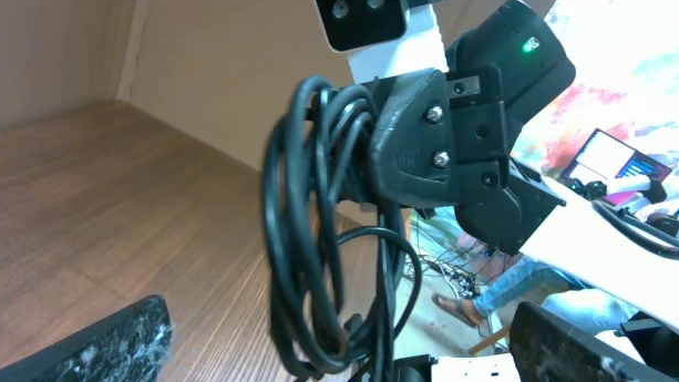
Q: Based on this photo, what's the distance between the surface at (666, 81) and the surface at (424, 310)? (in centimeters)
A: 198.2 centimeters.
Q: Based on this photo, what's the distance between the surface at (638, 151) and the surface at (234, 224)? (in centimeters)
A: 256.7 centimeters.
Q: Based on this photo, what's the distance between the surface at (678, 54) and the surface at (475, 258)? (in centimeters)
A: 171.8 centimeters.
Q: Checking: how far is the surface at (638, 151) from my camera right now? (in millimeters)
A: 2189 millimeters.
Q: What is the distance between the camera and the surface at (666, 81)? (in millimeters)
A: 2074 millimeters.
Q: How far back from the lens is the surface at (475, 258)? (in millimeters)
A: 2656 millimeters.
